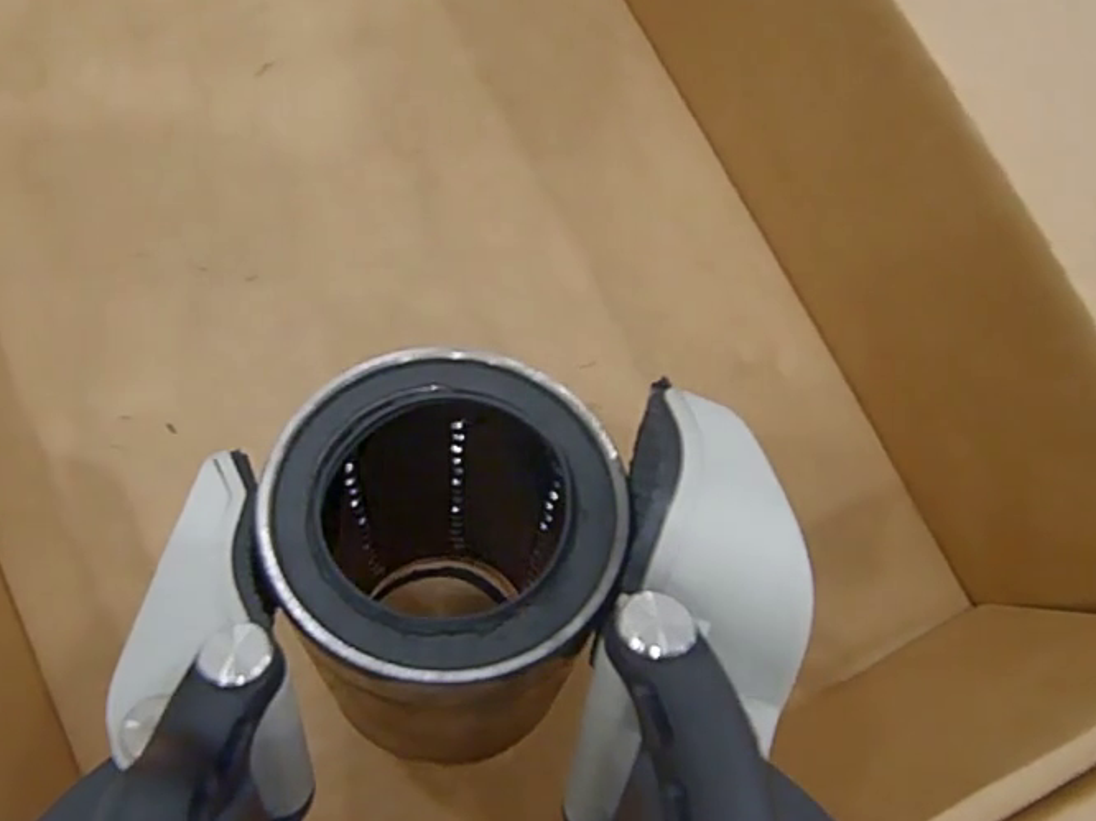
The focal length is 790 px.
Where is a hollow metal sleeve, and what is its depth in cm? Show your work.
Position in the image: (443, 637)
Edge pixels: (304, 637), (613, 446)
Apparent size = sqrt((613 - 304)^2 + (637 - 446)^2) = 363 px
Real size ≈ 4.9 cm
Depth = focal length * real size / apparent size = 790 * 4.9 / 363 = 10.7 cm
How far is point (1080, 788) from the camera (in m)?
0.112
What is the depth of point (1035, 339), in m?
0.132
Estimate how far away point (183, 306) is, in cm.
19.2
